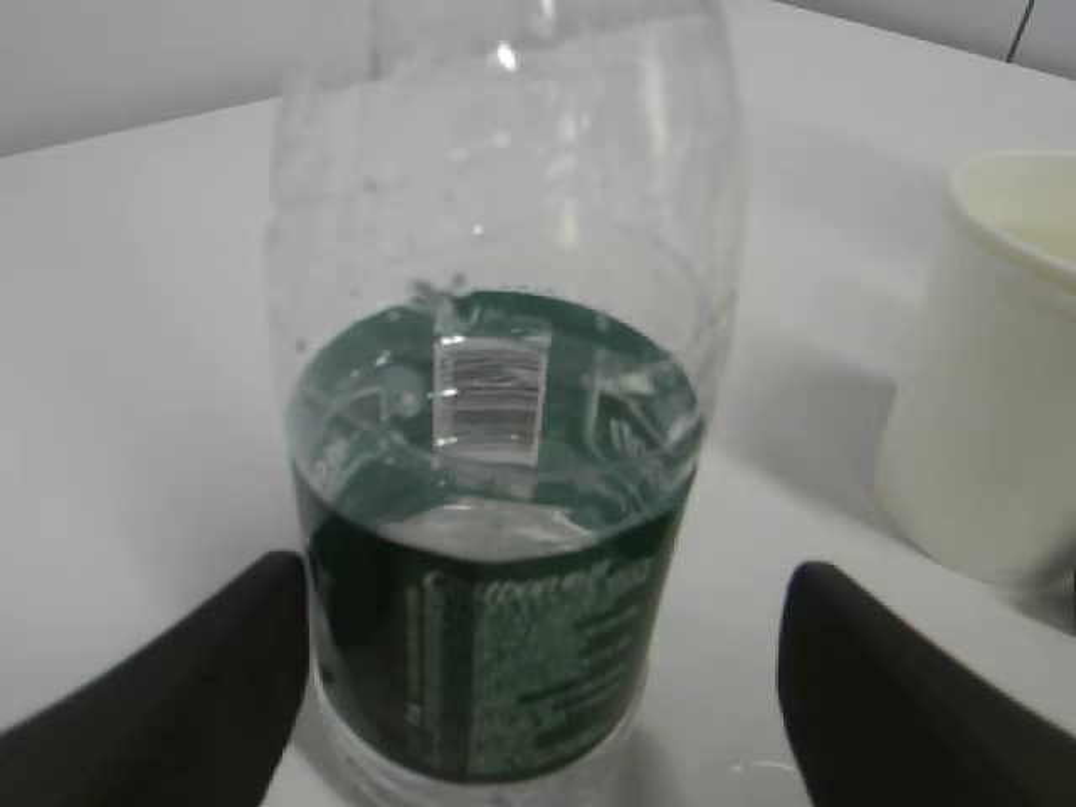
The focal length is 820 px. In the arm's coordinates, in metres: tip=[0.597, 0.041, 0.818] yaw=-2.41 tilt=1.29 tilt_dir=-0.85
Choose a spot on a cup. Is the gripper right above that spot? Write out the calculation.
Cup: at (969, 478)
Spot straight below the gripper: (538, 777)
Error right in the image ≈ 0.095 m
Error up in the image ≈ 0.058 m
Image right, in the arm's axes = (cos(yaw), sin(yaw)) = (cos(-2.41), sin(-2.41)) = (-0.744, -0.668)
Image up, in the arm's axes = (-sin(yaw), cos(yaw)) = (0.668, -0.744)
Move = error right × image right + error up × image up = 0.095 × (-0.744, -0.668) + 0.058 × (0.668, -0.744) = (-0.032, -0.107) m
New position = tip + move = (0.597, 0.041) + (-0.032, -0.107) = (0.565, -0.066) m
Distance to move = √((-0.032)² + (-0.107)²) = 0.112 m
Lined up (within 0.02 m)? 0.112 ≥ 0.02, so no
